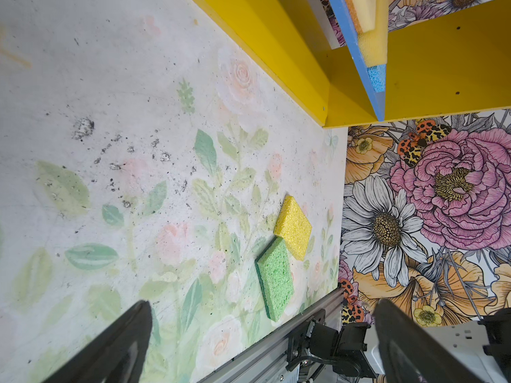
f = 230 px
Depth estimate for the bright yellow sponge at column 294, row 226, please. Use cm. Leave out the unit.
44.4
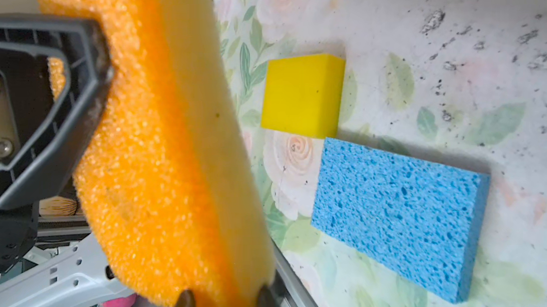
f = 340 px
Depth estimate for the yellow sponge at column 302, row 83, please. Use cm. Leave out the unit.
31.4
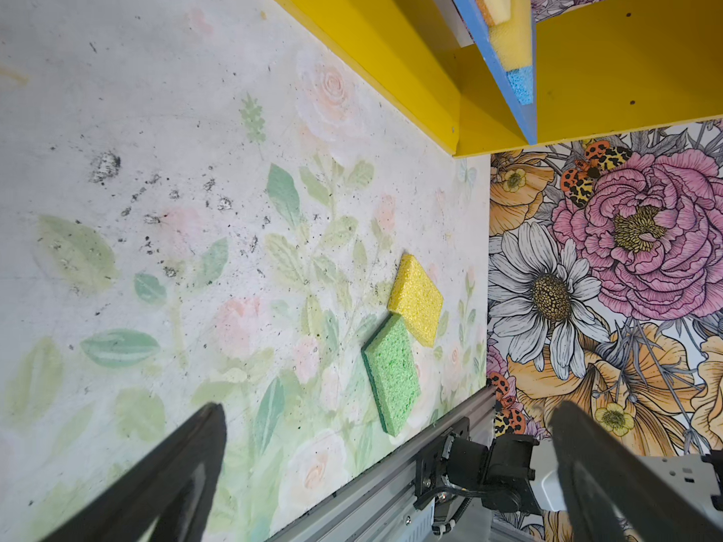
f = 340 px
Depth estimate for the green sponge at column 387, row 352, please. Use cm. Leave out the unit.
38.5
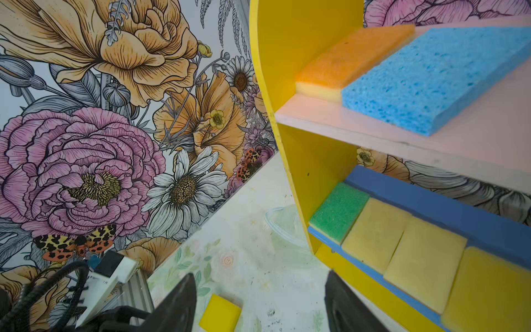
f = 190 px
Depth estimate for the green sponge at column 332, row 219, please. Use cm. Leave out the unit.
36.5
